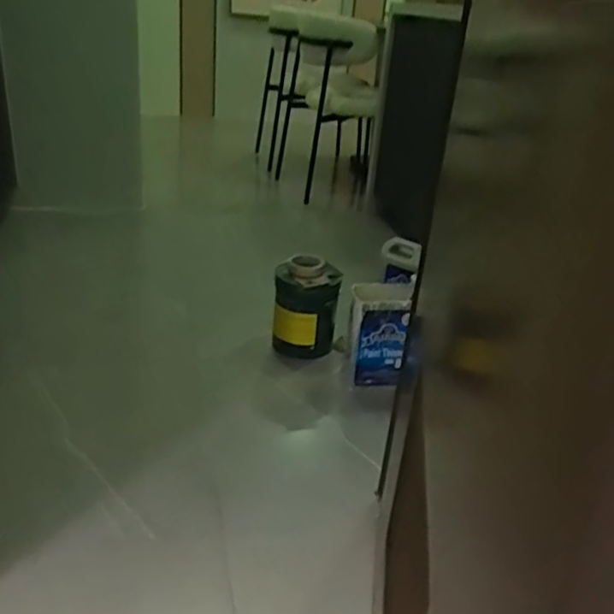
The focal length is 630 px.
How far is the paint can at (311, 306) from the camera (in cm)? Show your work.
Endpoints: (311, 254), (297, 358)
Real span ≈ 26.6 cm
Span in the image = √((311 − 297)² + (358 − 254)²) = 105 px
Distance = focal length × real span ÷ span in the image = 630 × 26.6 ÷ 105 = 159.6 cm
